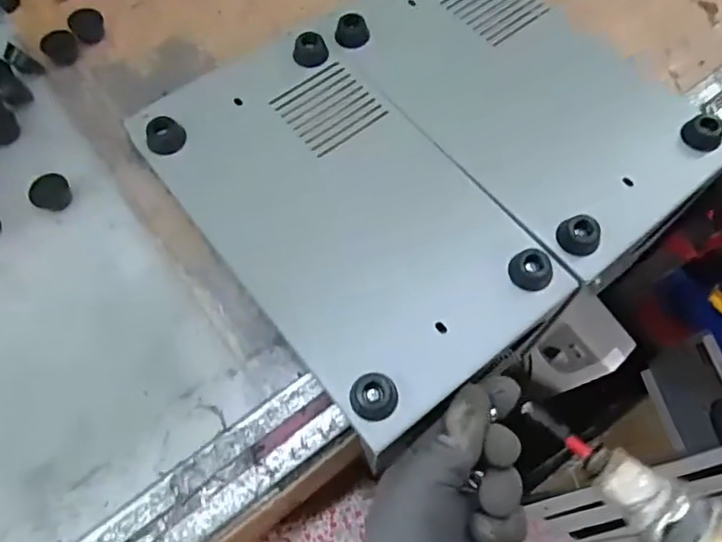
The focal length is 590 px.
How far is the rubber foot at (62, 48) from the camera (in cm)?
43.1
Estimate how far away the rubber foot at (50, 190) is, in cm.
38.4
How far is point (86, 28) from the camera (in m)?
0.437
